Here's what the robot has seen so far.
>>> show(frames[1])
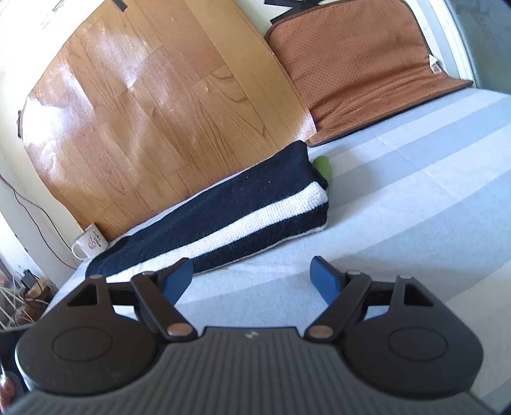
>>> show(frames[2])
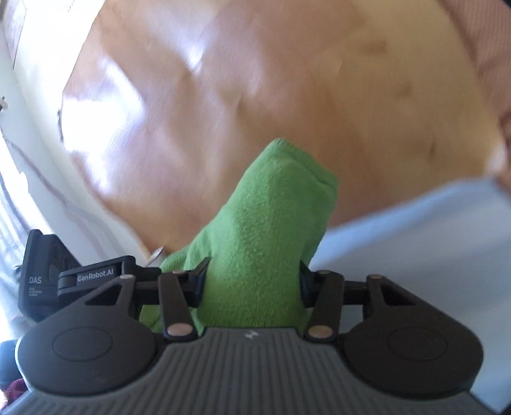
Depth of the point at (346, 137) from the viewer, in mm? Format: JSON {"result_mm": 244}
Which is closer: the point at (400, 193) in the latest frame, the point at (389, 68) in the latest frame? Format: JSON {"result": "point at (389, 68) in the latest frame"}
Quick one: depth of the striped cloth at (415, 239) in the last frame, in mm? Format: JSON {"result_mm": 248}
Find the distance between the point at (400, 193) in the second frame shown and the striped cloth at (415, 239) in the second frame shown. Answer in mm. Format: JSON {"result_mm": 63}
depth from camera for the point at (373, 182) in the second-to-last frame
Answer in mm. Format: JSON {"result_mm": 207}
